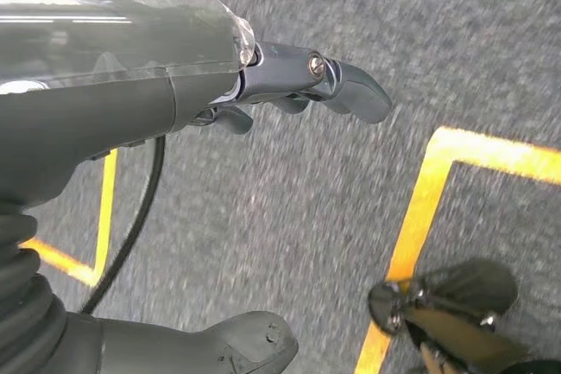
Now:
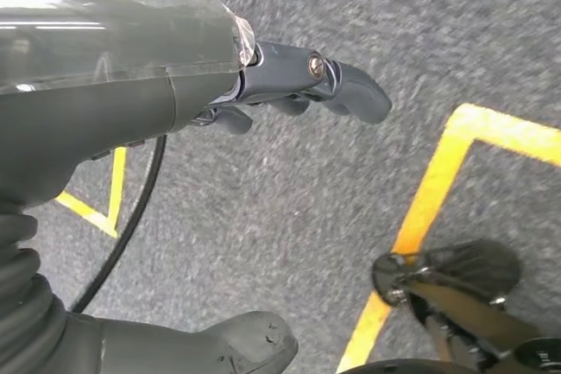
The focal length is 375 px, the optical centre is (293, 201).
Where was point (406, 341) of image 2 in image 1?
[409, 373]
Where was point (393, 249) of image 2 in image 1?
[387, 276]
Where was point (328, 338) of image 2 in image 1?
out of view
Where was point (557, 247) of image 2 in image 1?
[548, 259]
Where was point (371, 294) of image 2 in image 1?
[370, 325]
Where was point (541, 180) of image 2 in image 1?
[523, 194]
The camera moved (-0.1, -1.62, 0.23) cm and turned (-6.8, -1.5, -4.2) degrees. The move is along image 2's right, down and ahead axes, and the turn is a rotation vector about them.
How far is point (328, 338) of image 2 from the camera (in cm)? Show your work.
In image 1: out of view, so can't triangulate
Depth by eye ≈ 68.8 cm
